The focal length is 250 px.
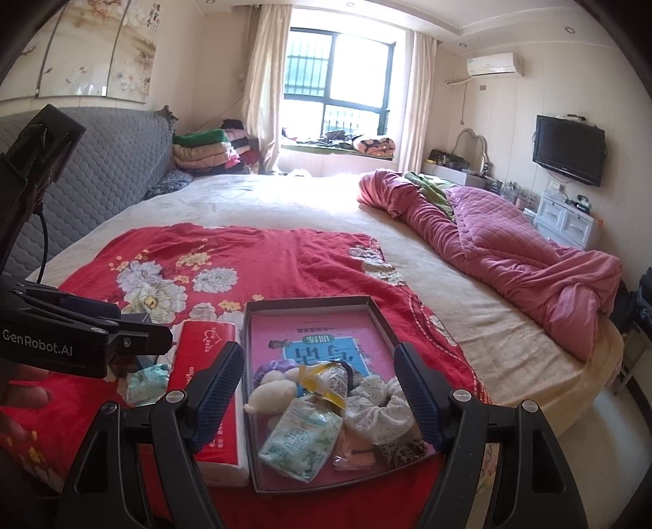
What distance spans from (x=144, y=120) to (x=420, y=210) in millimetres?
1731

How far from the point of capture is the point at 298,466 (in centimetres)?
17.9

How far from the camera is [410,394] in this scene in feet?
0.32

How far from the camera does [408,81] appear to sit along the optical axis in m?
2.30

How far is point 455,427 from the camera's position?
0.07m

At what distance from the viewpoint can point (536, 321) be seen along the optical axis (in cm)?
46.3

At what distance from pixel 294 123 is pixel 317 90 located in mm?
631

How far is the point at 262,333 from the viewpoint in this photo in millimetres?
386

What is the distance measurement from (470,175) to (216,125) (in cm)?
281.3

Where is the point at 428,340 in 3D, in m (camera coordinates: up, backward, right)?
(-0.107, -0.402, 0.186)

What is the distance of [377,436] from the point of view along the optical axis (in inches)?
8.03

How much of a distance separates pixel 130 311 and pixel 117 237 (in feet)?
1.33

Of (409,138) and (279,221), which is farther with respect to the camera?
(409,138)

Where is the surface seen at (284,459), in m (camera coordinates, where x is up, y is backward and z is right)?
(-0.162, -0.181, -0.033)

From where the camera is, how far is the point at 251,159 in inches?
85.82

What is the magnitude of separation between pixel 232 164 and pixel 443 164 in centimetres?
252.5

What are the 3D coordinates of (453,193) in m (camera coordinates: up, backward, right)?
(0.410, -1.048, 0.637)

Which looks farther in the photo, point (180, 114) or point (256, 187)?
point (180, 114)

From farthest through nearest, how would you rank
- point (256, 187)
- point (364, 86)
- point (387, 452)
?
point (364, 86) > point (256, 187) > point (387, 452)

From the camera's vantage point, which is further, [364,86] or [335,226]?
[364,86]

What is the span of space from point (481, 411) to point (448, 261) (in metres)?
0.75

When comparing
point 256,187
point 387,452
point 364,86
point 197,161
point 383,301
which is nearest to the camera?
point 387,452

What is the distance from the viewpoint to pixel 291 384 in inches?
9.87
